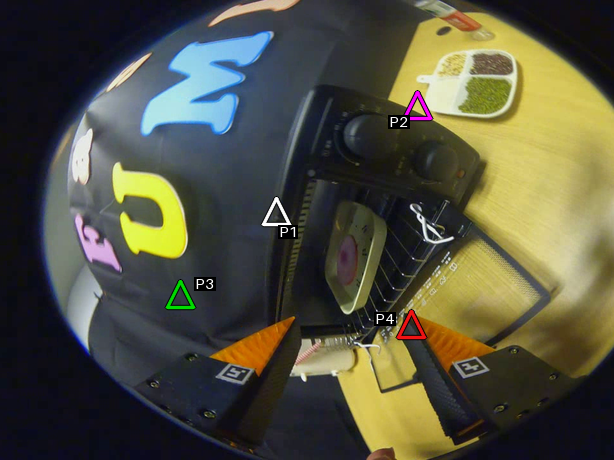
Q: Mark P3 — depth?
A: 0.619 metres
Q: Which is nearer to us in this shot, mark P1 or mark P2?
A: mark P1
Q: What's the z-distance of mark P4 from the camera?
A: 0.108 metres
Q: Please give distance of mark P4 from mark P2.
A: 0.373 metres
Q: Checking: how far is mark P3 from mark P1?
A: 0.709 metres
